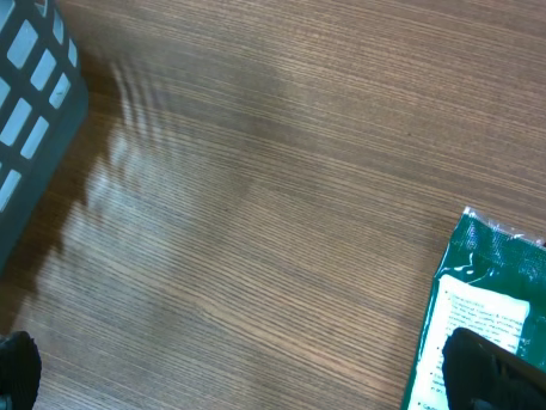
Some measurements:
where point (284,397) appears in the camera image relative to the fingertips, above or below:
Below
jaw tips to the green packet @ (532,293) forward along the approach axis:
11.9 centimeters
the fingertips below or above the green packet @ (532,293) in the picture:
Below
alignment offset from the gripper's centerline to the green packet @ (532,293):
Right: 17.6 centimeters / down: 7.3 centimeters
